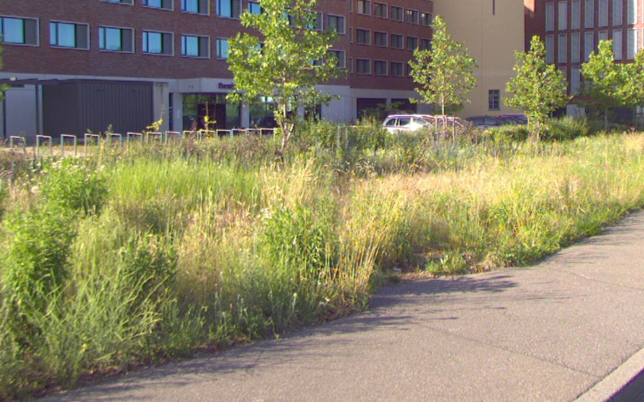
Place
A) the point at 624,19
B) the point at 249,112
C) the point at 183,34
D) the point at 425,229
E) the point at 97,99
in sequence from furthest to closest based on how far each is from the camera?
the point at 624,19, the point at 249,112, the point at 183,34, the point at 97,99, the point at 425,229

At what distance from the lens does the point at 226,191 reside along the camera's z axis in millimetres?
8211

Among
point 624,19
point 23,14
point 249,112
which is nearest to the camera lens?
point 23,14

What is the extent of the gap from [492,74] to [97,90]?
39.6m

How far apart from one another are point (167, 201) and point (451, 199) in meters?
3.99

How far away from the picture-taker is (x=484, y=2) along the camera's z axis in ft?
194

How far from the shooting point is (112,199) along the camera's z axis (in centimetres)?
747

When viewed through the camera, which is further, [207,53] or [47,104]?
[207,53]

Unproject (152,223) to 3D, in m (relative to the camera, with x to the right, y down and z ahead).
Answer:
(-1.76, 0.23, 6.70)

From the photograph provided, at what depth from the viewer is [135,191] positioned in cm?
803

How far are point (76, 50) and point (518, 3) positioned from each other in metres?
42.4

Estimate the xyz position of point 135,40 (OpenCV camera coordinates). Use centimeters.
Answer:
(-1216, -1000, 4072)

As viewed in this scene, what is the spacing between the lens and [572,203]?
10.8 meters

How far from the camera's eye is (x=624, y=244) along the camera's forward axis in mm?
8304

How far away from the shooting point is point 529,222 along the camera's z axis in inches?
353

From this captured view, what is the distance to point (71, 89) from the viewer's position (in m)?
30.5

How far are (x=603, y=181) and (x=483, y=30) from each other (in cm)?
4908

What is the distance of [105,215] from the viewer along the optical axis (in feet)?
23.9

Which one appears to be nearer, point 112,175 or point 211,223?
point 211,223

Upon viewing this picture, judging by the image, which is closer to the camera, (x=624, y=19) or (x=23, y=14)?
(x=23, y=14)

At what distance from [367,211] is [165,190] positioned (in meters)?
2.53

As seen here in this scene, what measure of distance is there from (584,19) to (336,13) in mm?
28207

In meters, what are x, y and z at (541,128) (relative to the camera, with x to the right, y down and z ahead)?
(11.17, -3.61, 33.78)
